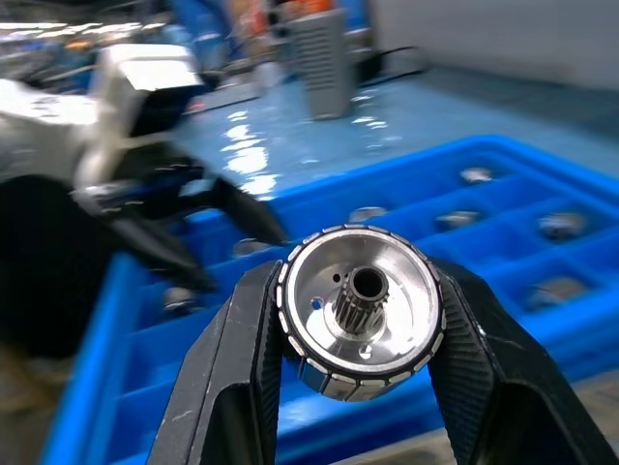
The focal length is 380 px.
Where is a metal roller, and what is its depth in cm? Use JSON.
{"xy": [358, 295], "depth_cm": 7.1}
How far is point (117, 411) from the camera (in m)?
0.200
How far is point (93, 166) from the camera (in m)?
0.227
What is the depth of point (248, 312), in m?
0.073
